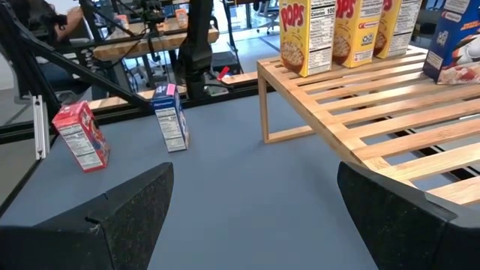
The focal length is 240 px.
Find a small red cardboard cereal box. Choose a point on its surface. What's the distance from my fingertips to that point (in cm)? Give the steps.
Where the fingertips would meet: at (262, 174), depth ≈ 10.9 cm
Small red cardboard cereal box: at (73, 121), depth ≈ 42.5 cm
Forward = object depth - fingertip depth = 42.5 - 10.9 = 31.6 cm
Right of the fingertips ≈ -30.1 cm
Down from the fingertips ≈ -4.0 cm
Total distance = sqrt(forward^2 + right^2 + down^2) = sqrt(31.6^2 + (-30.1)^2 + (-4.0)^2) = 43.8 cm
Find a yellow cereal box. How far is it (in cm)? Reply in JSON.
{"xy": [307, 15], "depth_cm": 28.9}
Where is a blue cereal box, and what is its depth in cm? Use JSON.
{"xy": [452, 62], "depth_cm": 26.2}
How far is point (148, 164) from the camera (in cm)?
48.6
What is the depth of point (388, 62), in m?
0.34
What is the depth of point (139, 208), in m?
0.08
